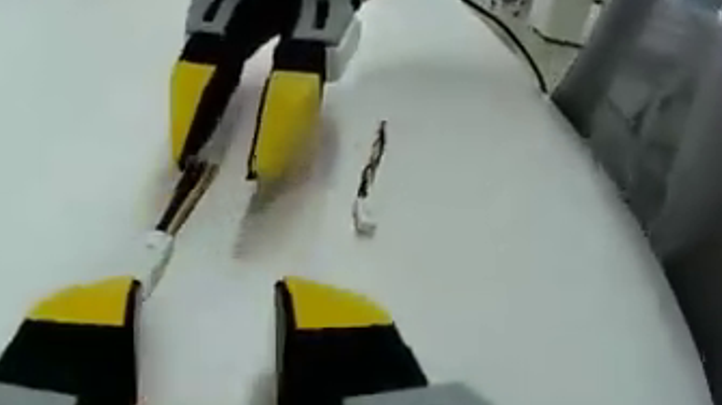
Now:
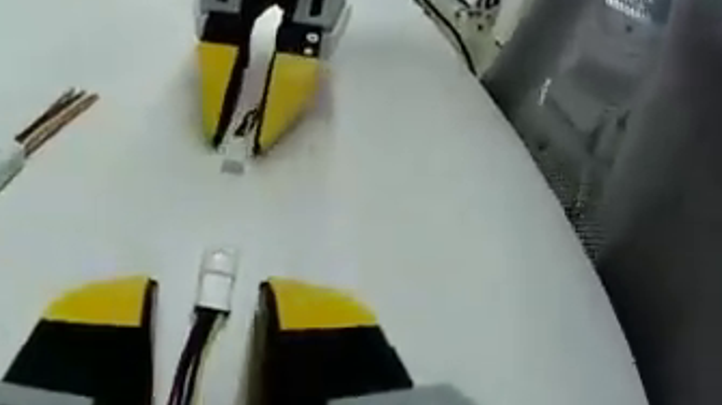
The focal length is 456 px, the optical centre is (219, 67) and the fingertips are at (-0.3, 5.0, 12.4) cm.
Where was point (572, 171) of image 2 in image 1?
[627, 164]
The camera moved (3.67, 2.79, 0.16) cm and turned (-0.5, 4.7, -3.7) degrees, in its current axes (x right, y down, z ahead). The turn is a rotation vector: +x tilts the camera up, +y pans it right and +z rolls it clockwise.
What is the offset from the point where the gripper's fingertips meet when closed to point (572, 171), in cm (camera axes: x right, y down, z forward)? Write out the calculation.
In image 1: (627, 164)
Lens distortion: too large to triangulate
Depth ~ 18.9 cm
Right of the camera ~ 19.3 cm
Down from the camera ~ 5.7 cm
From the fingertips = (right, down, depth) - fingertips = (19.3, 5.7, 18.9) - (-0.3, 5.0, 12.4) = (19.6, 0.7, 6.5) cm
Between the fingers? no
